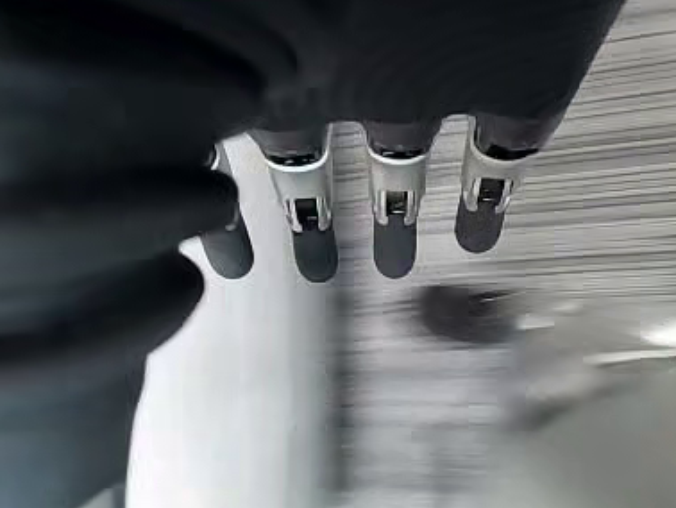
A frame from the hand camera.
Quick one: depth of pixel (126, 471)?
3.2 inches

How far is pixel (329, 4) from me, looking through this camera?
2.7 inches

Is it more than 4.3 inches from the camera to pixel (210, 49)? Write 1 for yes and 0 for no.
0

